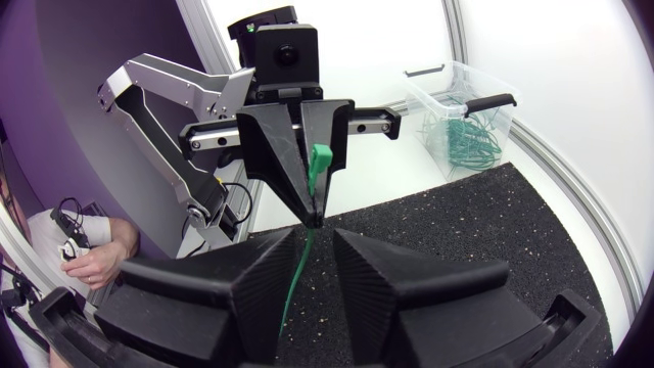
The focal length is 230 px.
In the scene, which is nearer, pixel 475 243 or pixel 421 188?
pixel 475 243

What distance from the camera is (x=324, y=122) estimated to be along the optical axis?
0.413ft

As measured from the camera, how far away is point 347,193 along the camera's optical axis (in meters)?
0.493

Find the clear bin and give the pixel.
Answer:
(424, 97)

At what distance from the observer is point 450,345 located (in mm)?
25

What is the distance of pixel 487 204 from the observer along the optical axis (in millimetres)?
325

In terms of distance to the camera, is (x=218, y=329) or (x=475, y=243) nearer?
(x=218, y=329)

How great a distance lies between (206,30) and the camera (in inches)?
20.18

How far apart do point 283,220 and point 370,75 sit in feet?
1.610

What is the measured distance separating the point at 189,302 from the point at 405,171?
0.503m

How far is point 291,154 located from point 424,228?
12.54 inches

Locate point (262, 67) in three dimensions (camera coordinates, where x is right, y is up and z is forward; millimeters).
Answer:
(-40, 75, 152)

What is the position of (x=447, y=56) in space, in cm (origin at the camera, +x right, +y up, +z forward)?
(42.1, 37.6, 60.2)

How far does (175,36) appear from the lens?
1103 mm

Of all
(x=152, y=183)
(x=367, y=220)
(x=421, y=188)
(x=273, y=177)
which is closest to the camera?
(x=273, y=177)

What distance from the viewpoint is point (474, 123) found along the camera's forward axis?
1.242 ft

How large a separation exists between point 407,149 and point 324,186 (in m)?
0.500

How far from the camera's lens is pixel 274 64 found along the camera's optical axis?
152 mm
